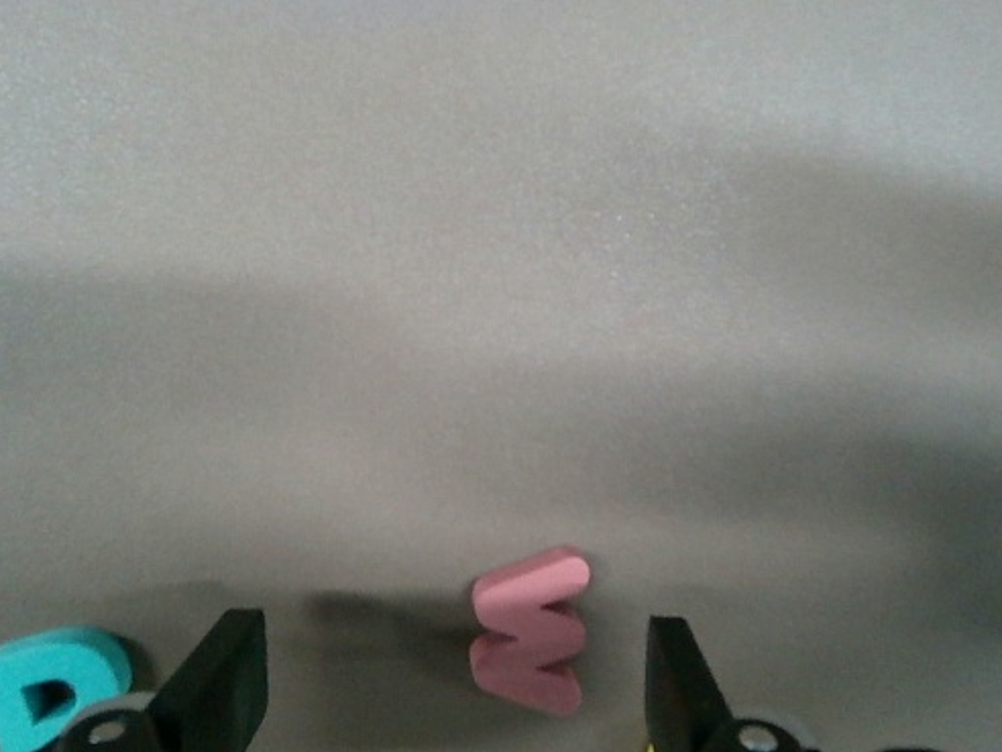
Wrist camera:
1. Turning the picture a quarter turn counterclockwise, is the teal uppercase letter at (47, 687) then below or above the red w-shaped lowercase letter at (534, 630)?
below
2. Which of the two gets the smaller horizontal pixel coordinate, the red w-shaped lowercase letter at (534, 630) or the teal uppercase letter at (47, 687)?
the teal uppercase letter
